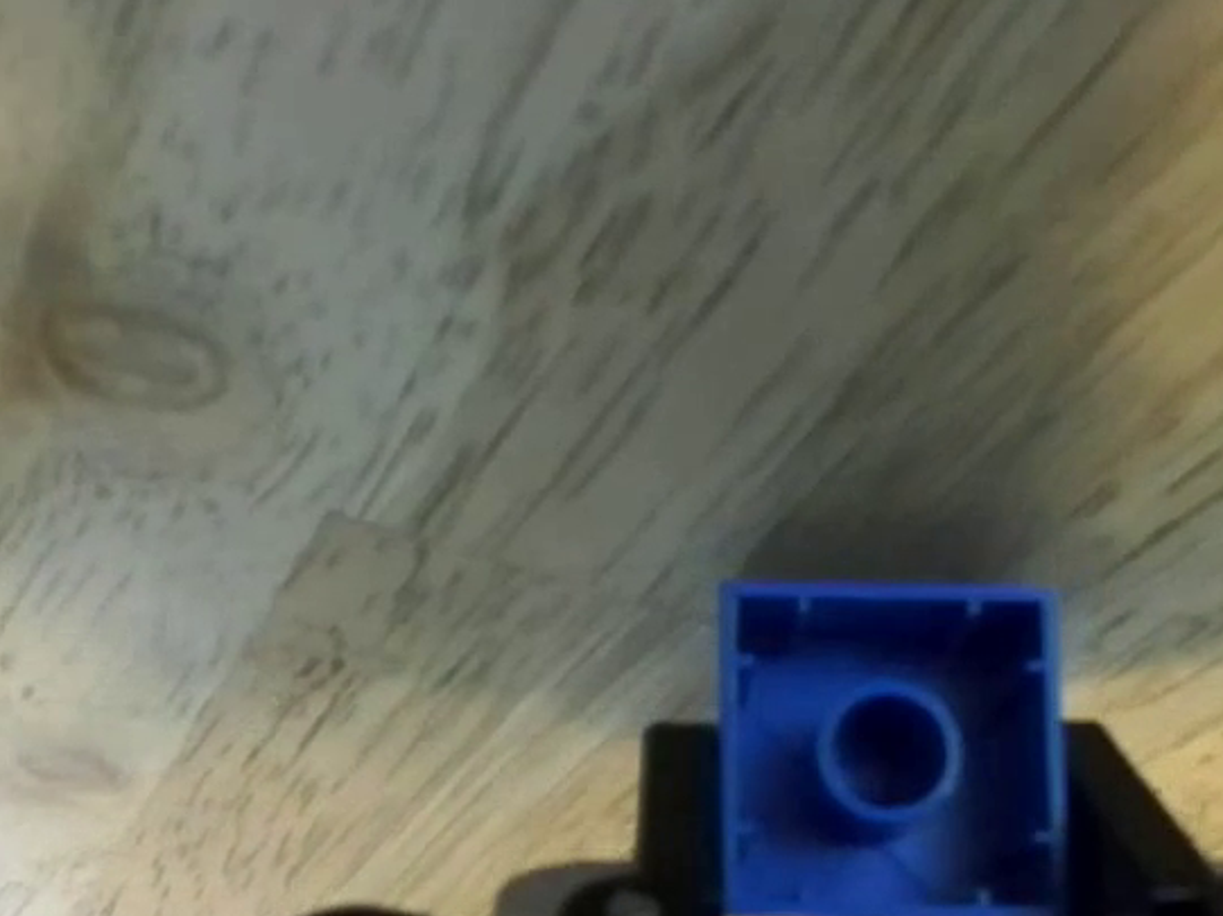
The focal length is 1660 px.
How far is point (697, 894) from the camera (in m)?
0.130
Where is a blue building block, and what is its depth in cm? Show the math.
Location: (891, 792)
Endpoints: (722, 758), (1061, 758)
Apparent size = 1061 - 722 = 339 px
Physical size ≈ 3.1 cm
Distance from the camera = focal length · physical size / apparent size = 1660 · 3.1 / 339 = 15.2 cm
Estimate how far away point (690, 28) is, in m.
0.119
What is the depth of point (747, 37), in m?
0.119
